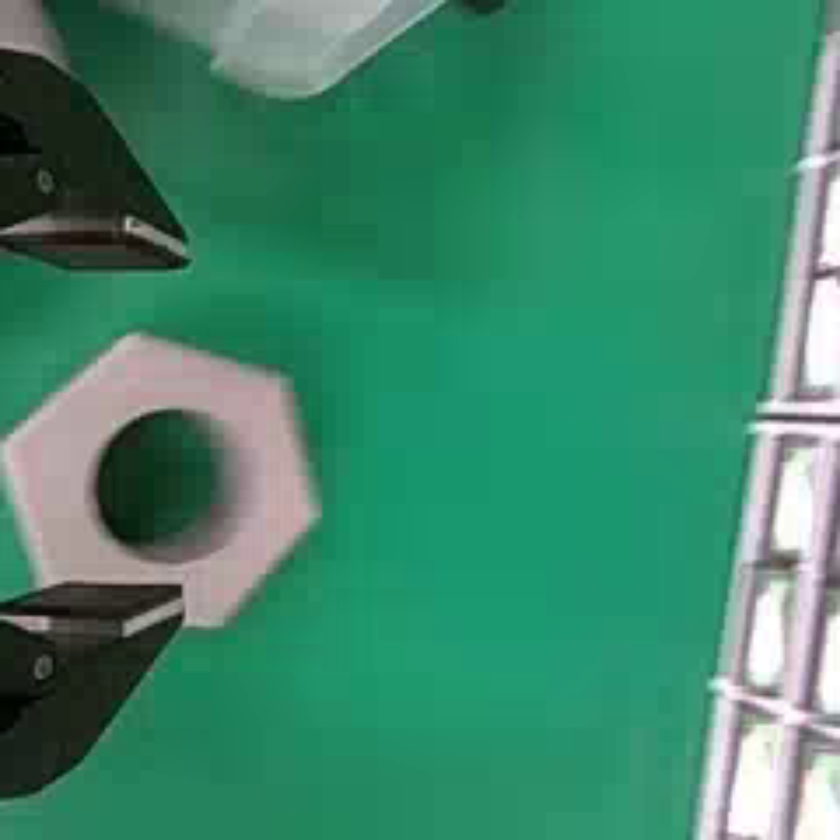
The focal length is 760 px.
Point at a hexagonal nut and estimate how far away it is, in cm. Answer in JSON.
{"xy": [152, 376], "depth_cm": 23.1}
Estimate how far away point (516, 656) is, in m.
0.38
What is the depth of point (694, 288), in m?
0.44
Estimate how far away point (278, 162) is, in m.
0.30
